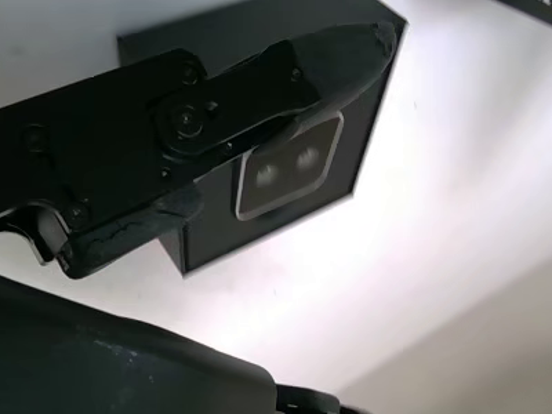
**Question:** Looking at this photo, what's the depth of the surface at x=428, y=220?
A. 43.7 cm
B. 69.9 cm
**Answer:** A

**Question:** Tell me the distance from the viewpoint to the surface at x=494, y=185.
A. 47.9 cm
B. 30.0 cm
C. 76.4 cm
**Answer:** A

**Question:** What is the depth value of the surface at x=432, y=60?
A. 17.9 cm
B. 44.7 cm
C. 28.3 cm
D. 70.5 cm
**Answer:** C

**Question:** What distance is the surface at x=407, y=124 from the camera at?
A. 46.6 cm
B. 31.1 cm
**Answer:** B

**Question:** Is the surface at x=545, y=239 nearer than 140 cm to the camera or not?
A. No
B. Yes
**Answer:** B

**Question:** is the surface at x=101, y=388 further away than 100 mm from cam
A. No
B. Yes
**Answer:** A

